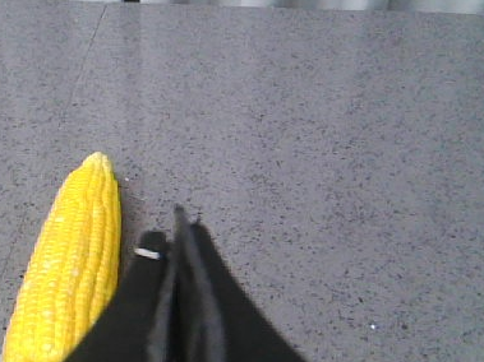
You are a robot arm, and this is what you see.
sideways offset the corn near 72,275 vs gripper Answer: Left 2.1in.
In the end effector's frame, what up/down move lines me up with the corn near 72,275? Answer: Down 5.0in.
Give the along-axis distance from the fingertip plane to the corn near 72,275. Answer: 6.9in.
